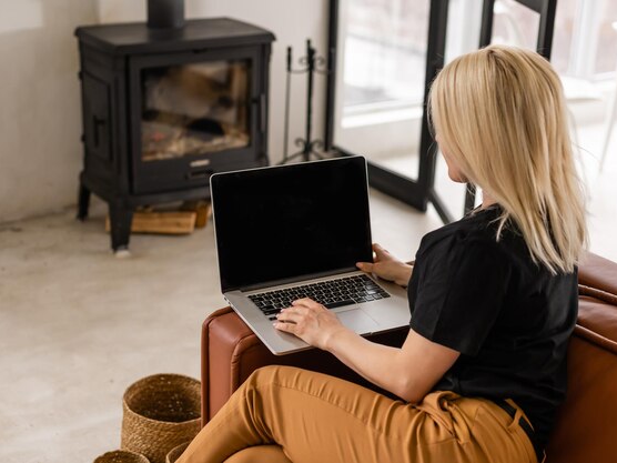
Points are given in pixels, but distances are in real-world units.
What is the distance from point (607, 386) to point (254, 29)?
7.89 feet

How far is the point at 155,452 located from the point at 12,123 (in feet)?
6.69

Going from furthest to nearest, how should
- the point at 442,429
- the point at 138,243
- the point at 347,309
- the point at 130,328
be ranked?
the point at 138,243, the point at 130,328, the point at 347,309, the point at 442,429

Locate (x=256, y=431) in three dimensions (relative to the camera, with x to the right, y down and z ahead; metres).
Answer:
(-0.09, 0.36, 1.71)

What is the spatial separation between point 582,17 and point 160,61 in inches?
59.2

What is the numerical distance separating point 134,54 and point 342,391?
210 centimetres

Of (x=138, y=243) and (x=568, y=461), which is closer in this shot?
(x=568, y=461)

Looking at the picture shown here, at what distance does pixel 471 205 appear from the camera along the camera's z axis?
3573 mm

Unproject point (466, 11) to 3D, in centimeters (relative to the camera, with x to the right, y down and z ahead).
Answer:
(64, -89, 379)

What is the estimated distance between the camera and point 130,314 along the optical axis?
10.4ft

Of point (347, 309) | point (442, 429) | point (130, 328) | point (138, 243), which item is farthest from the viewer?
point (138, 243)

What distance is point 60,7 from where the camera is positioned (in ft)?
12.2

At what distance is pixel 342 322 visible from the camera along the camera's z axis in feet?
6.09

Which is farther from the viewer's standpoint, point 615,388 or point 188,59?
point 188,59

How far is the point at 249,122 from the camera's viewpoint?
382cm

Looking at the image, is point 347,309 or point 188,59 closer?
point 347,309

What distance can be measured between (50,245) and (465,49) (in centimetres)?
184

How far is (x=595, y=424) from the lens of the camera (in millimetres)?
1654

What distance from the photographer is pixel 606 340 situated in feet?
5.62

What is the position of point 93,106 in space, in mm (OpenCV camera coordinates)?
(-831, -485, 3639)

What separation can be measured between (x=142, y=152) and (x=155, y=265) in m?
0.44

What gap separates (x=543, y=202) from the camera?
1.57m

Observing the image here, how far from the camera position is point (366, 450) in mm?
1575
